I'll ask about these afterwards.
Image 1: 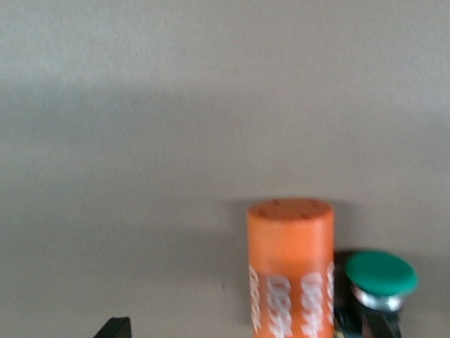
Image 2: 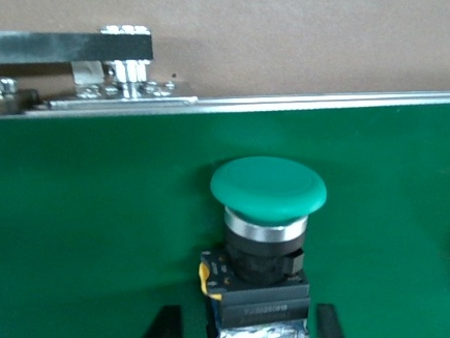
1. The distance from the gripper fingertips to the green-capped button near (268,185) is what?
0.065 m
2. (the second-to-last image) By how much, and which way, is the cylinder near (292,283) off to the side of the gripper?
0.019 m right
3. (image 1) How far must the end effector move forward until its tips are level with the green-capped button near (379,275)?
0.050 m
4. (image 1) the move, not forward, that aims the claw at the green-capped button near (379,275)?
0.066 m right / 0.004 m up
